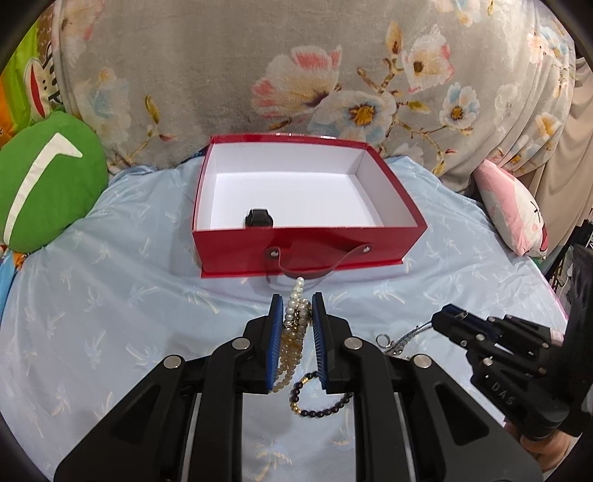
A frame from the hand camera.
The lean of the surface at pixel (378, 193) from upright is 2 degrees.
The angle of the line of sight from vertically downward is 47 degrees.
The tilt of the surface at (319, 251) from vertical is 5 degrees.
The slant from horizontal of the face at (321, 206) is 7 degrees.
